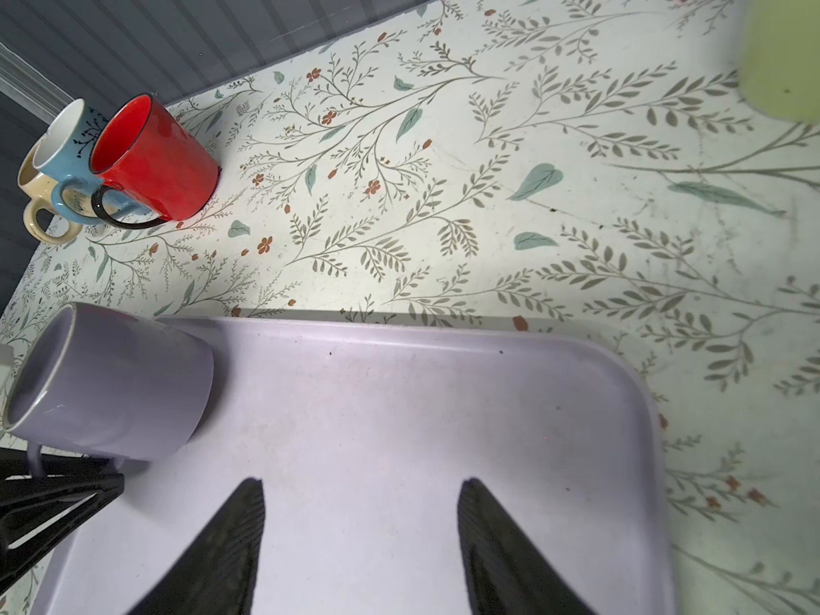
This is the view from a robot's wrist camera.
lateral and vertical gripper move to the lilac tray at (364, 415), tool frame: right 3 mm, down 63 mm
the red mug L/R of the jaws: left
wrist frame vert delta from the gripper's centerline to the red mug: up 51 mm
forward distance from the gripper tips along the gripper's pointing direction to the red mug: 279 mm
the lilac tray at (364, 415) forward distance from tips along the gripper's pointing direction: 94 mm
